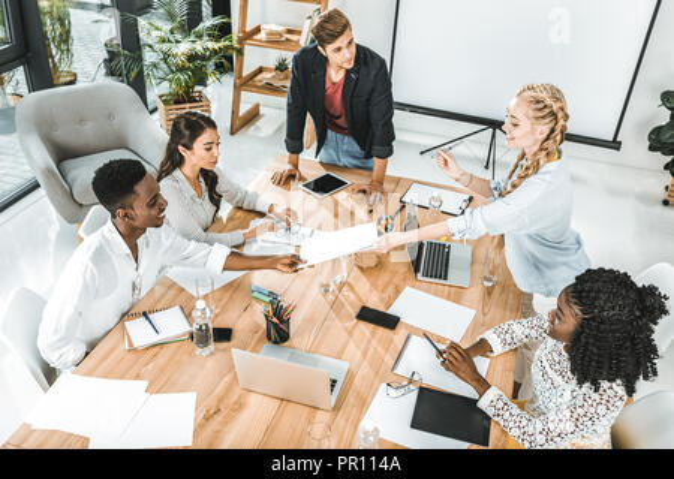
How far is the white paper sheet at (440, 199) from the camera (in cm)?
280.7
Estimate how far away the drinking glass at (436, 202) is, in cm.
268.8
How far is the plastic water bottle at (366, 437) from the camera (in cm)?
152.3
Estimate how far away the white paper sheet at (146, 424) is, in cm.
161.5
